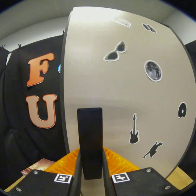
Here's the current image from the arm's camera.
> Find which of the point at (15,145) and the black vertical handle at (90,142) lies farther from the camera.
The point at (15,145)
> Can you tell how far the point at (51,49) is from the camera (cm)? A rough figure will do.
About 70 cm
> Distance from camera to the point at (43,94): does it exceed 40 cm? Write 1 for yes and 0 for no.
1
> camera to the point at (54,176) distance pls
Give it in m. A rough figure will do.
About 0.05 m
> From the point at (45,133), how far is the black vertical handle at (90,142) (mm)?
About 711 mm
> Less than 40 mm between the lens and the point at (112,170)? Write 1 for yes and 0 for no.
0
